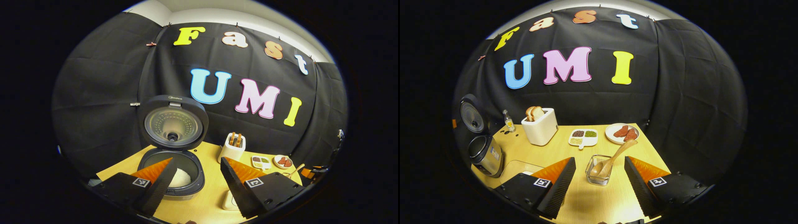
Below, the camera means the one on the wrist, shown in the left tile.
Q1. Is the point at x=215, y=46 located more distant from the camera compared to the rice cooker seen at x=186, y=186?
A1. yes

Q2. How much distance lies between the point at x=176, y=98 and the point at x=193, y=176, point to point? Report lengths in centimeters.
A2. My estimate is 32 cm.

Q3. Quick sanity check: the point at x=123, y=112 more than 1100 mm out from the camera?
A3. no

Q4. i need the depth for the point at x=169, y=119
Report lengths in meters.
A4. I'd say 0.32 m.

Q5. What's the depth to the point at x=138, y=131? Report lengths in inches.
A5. Around 36 in.

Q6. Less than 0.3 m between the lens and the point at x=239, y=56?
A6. no

